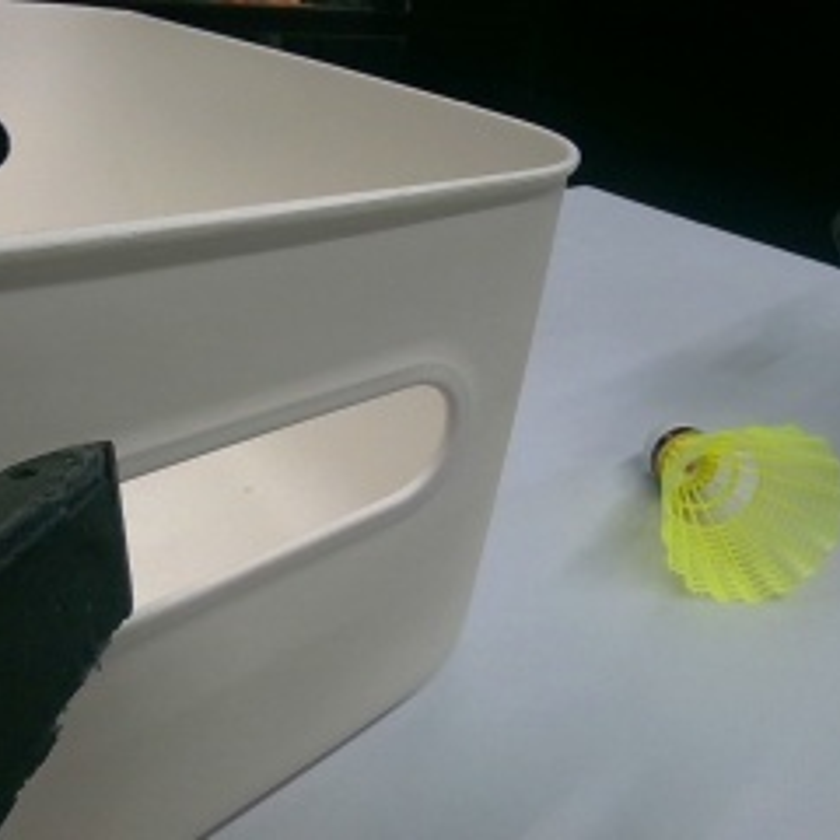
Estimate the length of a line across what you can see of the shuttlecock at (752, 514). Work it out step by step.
Real size ~ 6.6 cm
Endpoints: (749, 429), (757, 603)
Size in pixels = sqrt((757 - 749)**2 + (603 - 429)**2) = 174 px
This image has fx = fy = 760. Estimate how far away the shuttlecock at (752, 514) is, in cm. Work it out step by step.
Distance = focal length * real size / size in pixels = 760 * 6.6 / 174 = 28.8 cm
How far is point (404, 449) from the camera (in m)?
0.233
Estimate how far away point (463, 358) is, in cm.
15.4
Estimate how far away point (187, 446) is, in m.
0.115
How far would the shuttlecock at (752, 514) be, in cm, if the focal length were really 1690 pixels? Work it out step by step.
Distance = focal length * real size / size in pixels = 1690 * 6.6 / 174 = 64.1 cm
